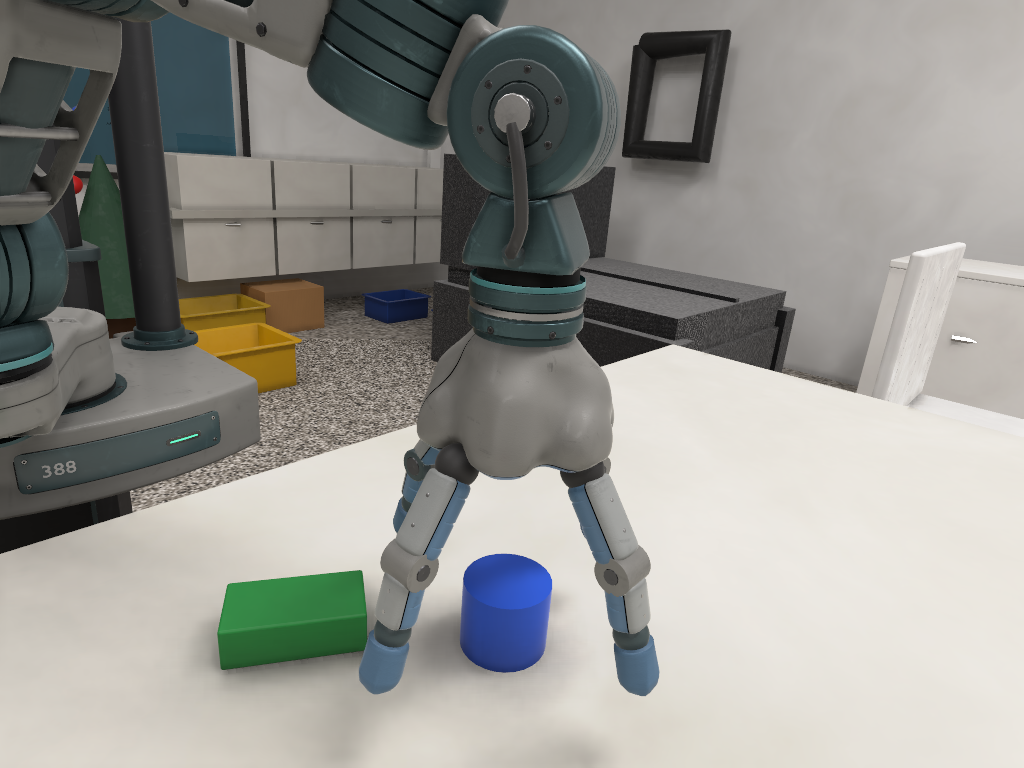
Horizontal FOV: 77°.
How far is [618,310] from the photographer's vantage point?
8.890 feet

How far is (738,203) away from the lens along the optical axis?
3.91 m

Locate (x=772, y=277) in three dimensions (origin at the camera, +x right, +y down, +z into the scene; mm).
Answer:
(1575, -644, 3858)

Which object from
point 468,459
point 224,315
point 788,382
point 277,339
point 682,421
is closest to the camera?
point 468,459

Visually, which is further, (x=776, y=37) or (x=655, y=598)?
(x=776, y=37)

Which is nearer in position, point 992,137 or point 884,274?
point 992,137

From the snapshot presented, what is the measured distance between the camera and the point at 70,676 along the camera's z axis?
0.39m

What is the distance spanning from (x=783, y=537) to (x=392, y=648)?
1.391 feet

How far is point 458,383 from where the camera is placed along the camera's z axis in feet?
1.07

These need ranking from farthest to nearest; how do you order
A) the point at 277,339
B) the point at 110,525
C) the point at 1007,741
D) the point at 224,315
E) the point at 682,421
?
1. the point at 224,315
2. the point at 277,339
3. the point at 682,421
4. the point at 110,525
5. the point at 1007,741

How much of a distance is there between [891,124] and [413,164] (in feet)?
10.56

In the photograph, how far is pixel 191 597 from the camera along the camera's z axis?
0.46 meters

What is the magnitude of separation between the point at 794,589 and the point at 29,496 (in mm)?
677

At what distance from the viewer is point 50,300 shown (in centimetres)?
49.3

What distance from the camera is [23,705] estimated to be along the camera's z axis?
0.37 m

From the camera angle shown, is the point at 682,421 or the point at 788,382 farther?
the point at 788,382

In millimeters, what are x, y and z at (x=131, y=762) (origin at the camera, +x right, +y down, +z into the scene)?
(-201, 200, 338)

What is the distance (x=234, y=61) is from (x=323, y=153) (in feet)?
2.50

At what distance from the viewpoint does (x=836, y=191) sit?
11.591 feet

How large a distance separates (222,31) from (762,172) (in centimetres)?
398.4

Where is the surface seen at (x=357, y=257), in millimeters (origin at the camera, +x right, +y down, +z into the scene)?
(-1019, -834, 4206)

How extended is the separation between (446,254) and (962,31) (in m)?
2.70

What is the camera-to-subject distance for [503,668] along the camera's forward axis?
415 mm
